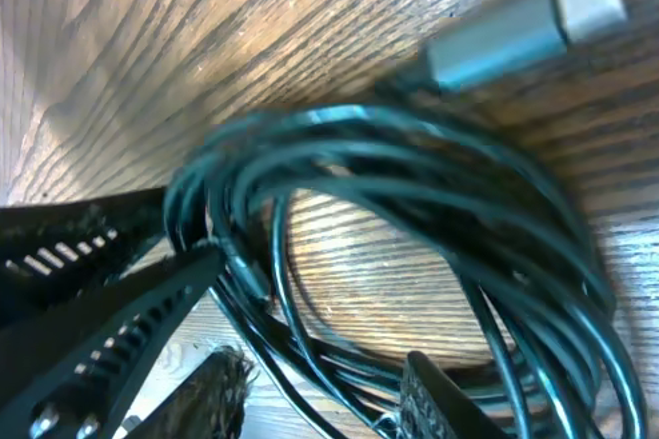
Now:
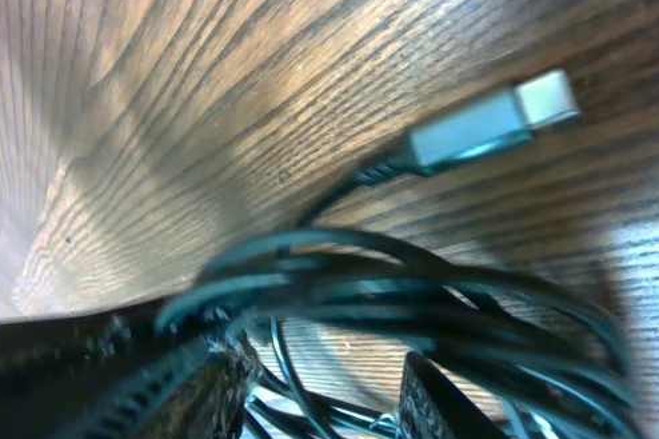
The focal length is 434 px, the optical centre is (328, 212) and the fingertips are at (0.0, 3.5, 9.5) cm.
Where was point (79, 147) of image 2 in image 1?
[55, 92]
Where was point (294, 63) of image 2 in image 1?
out of view
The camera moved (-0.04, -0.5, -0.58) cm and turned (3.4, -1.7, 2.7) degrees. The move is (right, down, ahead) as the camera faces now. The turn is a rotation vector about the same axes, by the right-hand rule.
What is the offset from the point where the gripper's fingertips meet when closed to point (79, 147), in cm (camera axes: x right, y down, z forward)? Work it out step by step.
Same point in image 1: (55, 92)
Lens distortion: small
With the camera's turn undone = (55, 92) rotated by (-3.4, 1.7, -2.7) degrees = (72, 133)
Shift in y = 133 − 147 = -14 px
Pixels from centre = 133 − 212 = -79 px
Depth = (focal length × move down − pixels from centre × move ahead) / shift = (434 × (-0.5) − (-79) × (-0.58)) / (-14) = (-217 − 45.82) / (-14) = -262.82 / (-14) = 18.8 cm
Right of the camera = (x − centre x) × depth / focal length = (79 − 328) × 18.8 / 434 = -10.8 cm
Down from the camera = (y − centre y) × depth / focal length = (147 − 212) × 18.8 / 434 = -2.8 cm
Offset = (right, down, depth) − fingertips = (-10.8, -2.8, 18.8) − (0.0, 3.5, 9.5) = (-10.8, -6.3, 9.3) cm
Between the fingers? no
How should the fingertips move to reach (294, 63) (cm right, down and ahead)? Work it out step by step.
Same point in image 1: out of view, so can't triangulate
Estimated depth ≈ 10.1 cm
Right of the camera = (x − centre x) × depth / focal length = (294 − 328) × 10.1 / 434 = -0.8 cm
Down from the camera = (y − centre y) × depth / focal length = (63 − 212) × 10.1 / 434 = -3.5 cm
Offset = (right, down, depth) − fingertips = (-0.8, -3.5, 10.1) − (0.0, 3.5, 9.5) = (-0.8, -7.0, 0.6) cm
Between the fingers? no
